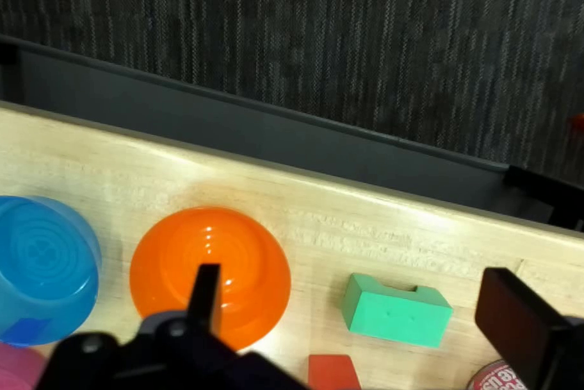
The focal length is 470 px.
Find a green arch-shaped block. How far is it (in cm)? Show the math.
Position in the image: (399, 315)
Opposite edges: (343, 301), (449, 321)
Apparent span = sqrt((449 - 343)^2 + (321 - 301)^2) = 108 px
Real span: about 8.3 cm
Distance = focal length * real span / apparent span = 470 * 8.3 / 108 = 36.1 cm
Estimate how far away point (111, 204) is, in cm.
38.3
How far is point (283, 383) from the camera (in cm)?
8.9
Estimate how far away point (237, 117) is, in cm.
139.6
